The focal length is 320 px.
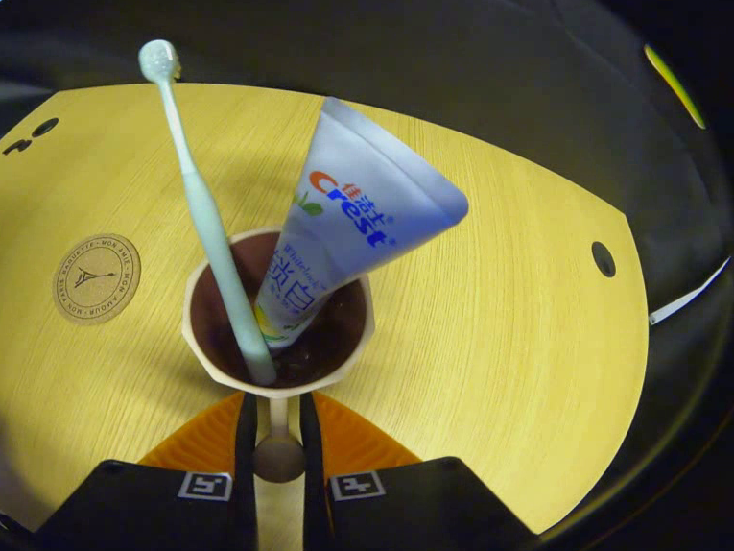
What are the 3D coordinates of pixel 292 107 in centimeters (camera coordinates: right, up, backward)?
(-7.3, 21.9, -30.5)

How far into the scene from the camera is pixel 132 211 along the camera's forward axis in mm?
212

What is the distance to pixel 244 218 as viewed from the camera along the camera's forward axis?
0.231 metres

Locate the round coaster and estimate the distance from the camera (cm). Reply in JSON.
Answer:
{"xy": [97, 279], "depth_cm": 17.9}

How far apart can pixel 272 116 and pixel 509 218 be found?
0.925 ft

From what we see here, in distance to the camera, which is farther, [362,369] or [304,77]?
[304,77]

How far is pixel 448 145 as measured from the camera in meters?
0.327

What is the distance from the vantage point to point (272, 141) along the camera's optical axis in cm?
27.6

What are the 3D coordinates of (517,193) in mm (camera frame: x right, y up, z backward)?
(180, 99, -318)

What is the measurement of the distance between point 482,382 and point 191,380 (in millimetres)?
210

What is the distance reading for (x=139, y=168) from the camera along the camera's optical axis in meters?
0.232

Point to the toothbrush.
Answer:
(206, 211)

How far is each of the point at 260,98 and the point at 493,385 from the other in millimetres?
414

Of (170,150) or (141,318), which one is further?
(170,150)

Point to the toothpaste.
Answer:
[354, 211]

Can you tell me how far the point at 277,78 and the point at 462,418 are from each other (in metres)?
0.432

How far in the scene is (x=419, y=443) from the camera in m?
0.188

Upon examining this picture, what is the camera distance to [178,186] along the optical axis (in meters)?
0.232

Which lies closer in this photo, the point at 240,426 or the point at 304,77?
the point at 240,426

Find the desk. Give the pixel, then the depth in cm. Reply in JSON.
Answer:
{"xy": [503, 364], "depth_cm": 22.7}

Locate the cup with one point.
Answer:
(344,333)

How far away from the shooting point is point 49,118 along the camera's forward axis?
9.41 inches
